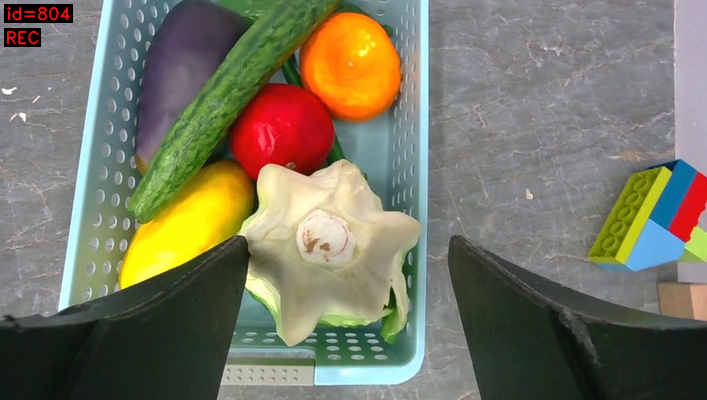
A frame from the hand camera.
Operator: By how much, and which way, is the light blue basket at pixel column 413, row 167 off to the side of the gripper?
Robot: 4.4 cm to the right
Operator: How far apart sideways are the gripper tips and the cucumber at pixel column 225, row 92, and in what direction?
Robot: 7.6 cm to the left
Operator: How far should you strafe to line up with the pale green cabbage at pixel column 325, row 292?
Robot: 0.9 cm to the left
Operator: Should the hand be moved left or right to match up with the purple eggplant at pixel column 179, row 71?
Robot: left
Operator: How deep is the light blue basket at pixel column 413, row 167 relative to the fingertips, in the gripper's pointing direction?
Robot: around 9.2 cm
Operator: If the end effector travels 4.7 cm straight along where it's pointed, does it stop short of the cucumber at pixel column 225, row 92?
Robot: yes
